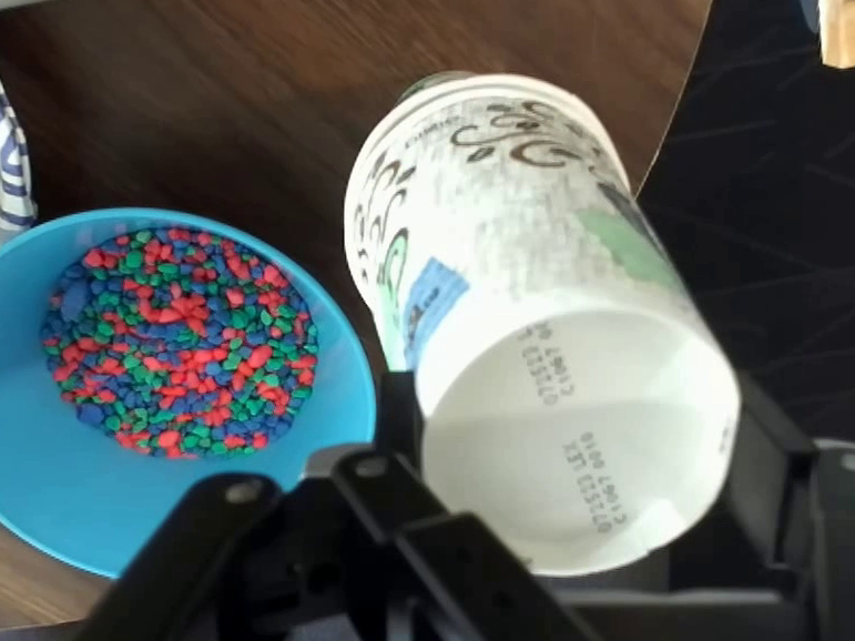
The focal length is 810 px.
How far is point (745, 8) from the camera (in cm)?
133.8
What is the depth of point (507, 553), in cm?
9.5
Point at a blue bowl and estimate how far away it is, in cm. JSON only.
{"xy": [83, 496], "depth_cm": 36.7}
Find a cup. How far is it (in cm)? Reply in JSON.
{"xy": [517, 280], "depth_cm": 14.8}
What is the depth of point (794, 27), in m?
1.353
